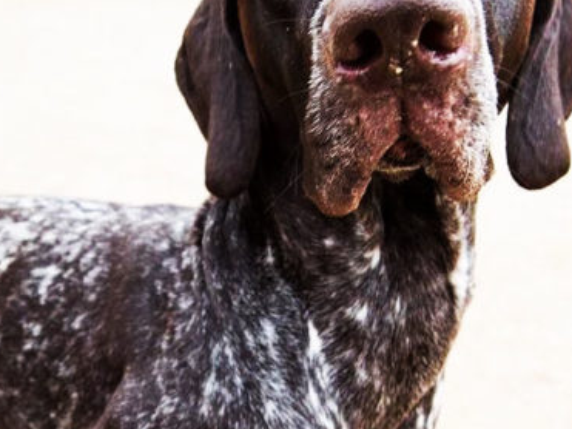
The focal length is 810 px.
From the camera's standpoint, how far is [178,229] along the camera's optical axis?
6.68 feet

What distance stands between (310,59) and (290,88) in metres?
0.12

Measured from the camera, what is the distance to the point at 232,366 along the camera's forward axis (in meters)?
1.67

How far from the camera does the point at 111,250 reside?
198 cm

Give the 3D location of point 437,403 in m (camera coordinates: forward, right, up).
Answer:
(1.93, 0.34, -0.43)

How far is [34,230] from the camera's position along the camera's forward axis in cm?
203

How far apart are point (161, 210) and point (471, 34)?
1134mm

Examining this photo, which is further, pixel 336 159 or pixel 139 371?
pixel 139 371

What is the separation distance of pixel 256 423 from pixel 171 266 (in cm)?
44

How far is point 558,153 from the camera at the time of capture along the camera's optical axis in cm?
173

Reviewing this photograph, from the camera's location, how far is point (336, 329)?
5.58 feet

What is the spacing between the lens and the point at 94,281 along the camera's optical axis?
1.94m

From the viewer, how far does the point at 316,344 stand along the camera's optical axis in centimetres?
169

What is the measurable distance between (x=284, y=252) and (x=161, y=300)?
321 mm

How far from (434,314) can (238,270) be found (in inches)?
16.5

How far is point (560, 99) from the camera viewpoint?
1758mm

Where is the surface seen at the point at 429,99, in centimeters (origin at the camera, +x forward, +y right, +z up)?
(134, 23, 19)

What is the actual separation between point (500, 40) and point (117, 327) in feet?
3.34

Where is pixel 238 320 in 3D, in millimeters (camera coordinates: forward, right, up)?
(1701, -101, -219)

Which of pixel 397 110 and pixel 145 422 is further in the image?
pixel 145 422
